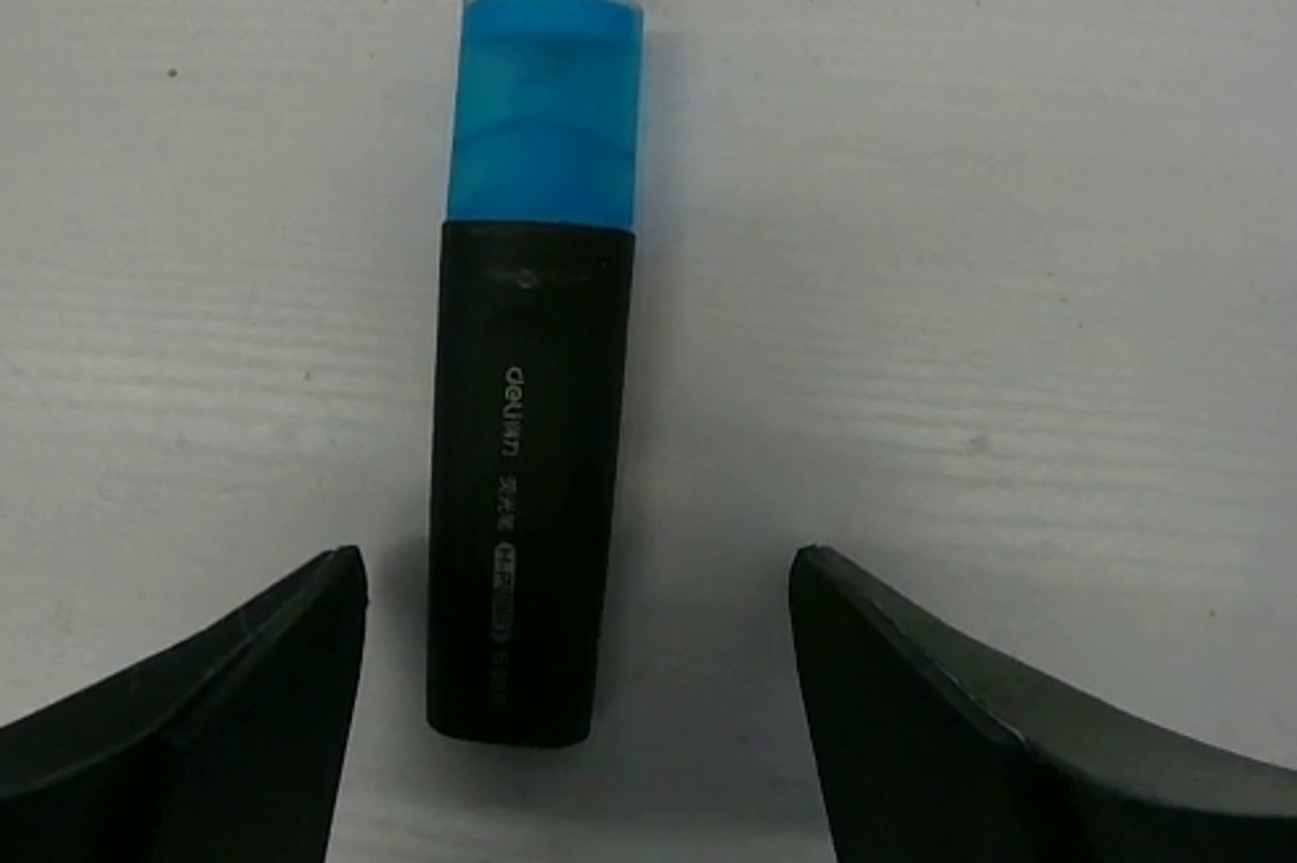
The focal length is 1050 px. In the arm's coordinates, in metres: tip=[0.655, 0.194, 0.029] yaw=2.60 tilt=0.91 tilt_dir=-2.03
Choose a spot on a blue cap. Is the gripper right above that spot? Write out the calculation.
Blue cap: at (549, 59)
Spot straight below the gripper: (575, 517)
Error right in the picture ≈ -0.002 m
Error up in the picture ≈ 0.063 m
Picture right, in the arm's axes = (cos(yaw), sin(yaw)) = (cos(2.60), sin(2.60)) = (-0.857, 0.516)
Picture up, in the arm's axes = (-sin(yaw), cos(yaw)) = (-0.516, -0.857)
Move = error right * picture right + error up * picture up = -0.002 * (-0.857, 0.516) + 0.063 * (-0.516, -0.857) = (-0.031, -0.055) m
New position = tip + move = (0.655, 0.194) + (-0.031, -0.055) = (0.624, 0.139) m
Distance to move = sqrt((-0.031)^2 + (-0.055)^2) = 0.063 m
Lined up (within 0.02 m)? 0.063 >= 0.02, so no
